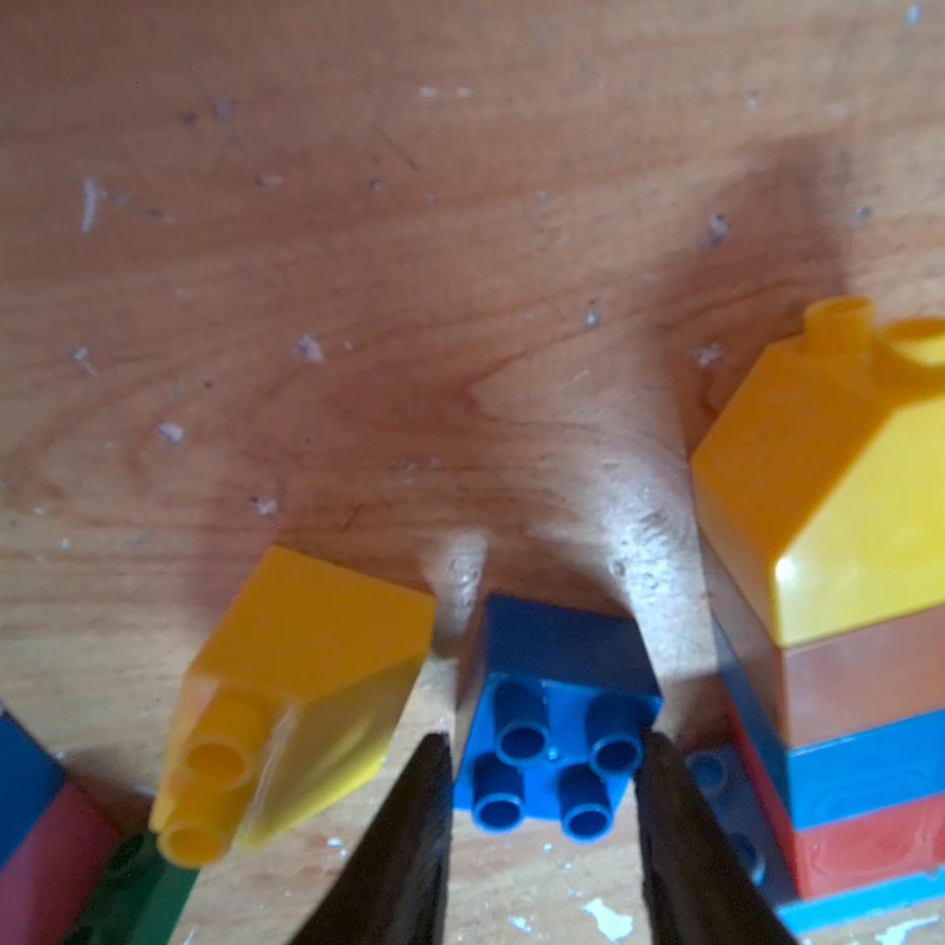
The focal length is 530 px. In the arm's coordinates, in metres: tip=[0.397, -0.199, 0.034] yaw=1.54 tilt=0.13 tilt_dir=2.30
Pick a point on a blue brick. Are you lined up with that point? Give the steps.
Blue brick: at (558, 655)
Where the gripper would land: (537, 756)
Gap right in the image ≈ 0.004 m
Gap up in the image ≈ 0.018 m
Image right, in the arm's axes = (cos(yaw), sin(yaw)) = (cos(1.54), sin(1.54)) = (0.031, 1.000)
Image up, in the arm's axes = (-sin(yaw), cos(yaw)) = (-1.000, 0.031)
Move = gap right × image right + gap up × image up = 0.004 × (0.031, 1.000) + 0.018 × (-1.000, 0.031) = (-0.018, 0.005) m
Goal = tip + move = (0.397, -0.199) + (-0.018, 0.005) = (0.379, -0.194) m
Length of the move = √((-0.018)² + 0.005²) = 0.019 m
Lined up (within 0.02 m)? 0.019 < 0.02, so yes
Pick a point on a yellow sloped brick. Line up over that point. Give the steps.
Yellow sloped brick: at (306, 655)
Where the gripper would land: (537, 756)
Gap right in the image ≈ -0.034 m
Gap up in the image ≈ 0.028 m
Image right, in the arm's axes = (cos(yaw), sin(yaw)) = (cos(1.54), sin(1.54)) = (0.031, 1.000)
Image up, in the arm's axes = (-sin(yaw), cos(yaw)) = (-1.000, 0.031)
Move = gap right × image right + gap up × image up = -0.034 × (0.031, 1.000) + 0.028 × (-1.000, 0.031) = (-0.029, -0.033) m
Goal = tip + move = (0.397, -0.199) + (-0.029, -0.033) = (0.368, -0.232) m
Length of the move = √((-0.029)² + (-0.033)²) = 0.044 m
Lined up already (within 0.02 m)? 0.044 ≥ 0.02, so no
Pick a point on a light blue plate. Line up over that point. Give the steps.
Light blue plate: at (916, 883)
Where the gripper would land: (537, 756)
Gap right in the image ≈ 0.069 m
Gap up in the image ≈ -0.021 m
Image right, in the arm's axes = (cos(yaw), sin(yaw)) = (cos(1.54), sin(1.54)) = (0.031, 1.000)
Image up, in the arm's axes = (-sin(yaw), cos(yaw)) = (-1.000, 0.031)
Move = gap right × image right + gap up × image up = 0.069 × (0.031, 1.000) + (-0.021) × (-1.000, 0.031) = (0.023, 0.068) m
Goal = tip + move = (0.397, -0.199) + (0.023, 0.068) = (0.420, -0.131) m
Length of the move = √(0.023² + 0.068²) = 0.072 m
Lined up already (within 0.02 m)? 0.072 ≥ 0.02, so no
